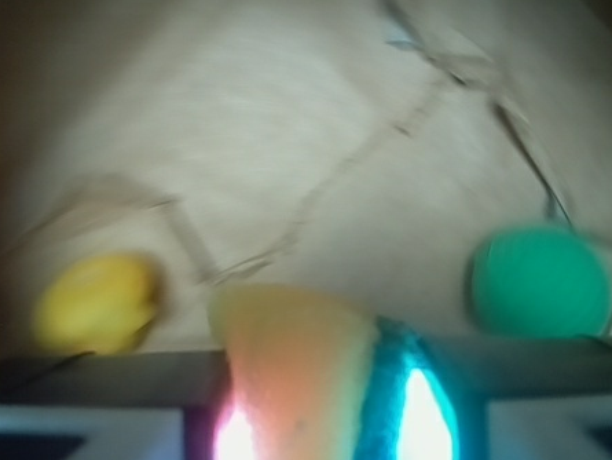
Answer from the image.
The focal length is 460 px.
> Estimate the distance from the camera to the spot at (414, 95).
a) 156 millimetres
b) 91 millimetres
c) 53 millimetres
a
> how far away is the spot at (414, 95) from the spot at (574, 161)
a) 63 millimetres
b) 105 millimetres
a
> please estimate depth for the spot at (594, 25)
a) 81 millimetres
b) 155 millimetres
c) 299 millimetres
b
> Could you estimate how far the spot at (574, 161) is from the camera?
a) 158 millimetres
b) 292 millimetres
a
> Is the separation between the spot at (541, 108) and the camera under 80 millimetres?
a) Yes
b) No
b
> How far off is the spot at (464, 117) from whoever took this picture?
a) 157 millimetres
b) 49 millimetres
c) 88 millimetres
a
